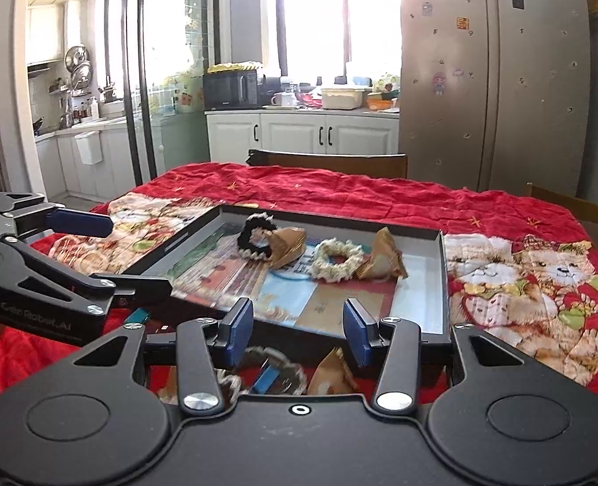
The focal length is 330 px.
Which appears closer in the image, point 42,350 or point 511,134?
point 42,350

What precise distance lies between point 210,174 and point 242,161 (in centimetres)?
152.5

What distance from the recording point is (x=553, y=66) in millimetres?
934

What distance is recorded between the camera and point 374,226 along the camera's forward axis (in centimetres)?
41.8

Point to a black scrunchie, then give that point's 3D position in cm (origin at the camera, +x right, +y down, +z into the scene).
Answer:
[257,237], at (-5.4, -0.8, 42.7)

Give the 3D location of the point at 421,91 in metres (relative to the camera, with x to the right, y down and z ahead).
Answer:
(0.534, -0.648, 1.253)

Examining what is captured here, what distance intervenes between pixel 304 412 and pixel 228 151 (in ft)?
7.58

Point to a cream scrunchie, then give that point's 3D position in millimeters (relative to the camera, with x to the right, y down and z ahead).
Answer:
(337, 259), at (46, 20, 397)

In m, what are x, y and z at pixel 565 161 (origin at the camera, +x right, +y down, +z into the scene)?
(1.195, -0.342, 1.081)

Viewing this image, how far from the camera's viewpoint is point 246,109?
2.01m

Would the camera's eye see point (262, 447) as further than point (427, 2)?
No

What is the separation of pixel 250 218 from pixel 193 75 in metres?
2.18

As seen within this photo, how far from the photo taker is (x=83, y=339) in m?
0.12

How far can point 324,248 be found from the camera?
391mm

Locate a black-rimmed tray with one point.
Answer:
[427, 301]

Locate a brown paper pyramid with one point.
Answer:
(288, 245)

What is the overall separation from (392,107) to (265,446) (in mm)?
1999

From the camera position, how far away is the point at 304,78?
7.147 feet

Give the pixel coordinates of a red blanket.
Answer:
(346, 194)

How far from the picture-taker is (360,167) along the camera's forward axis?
2.901 ft

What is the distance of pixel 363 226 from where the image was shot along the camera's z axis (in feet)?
1.39

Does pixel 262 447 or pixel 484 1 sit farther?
pixel 484 1
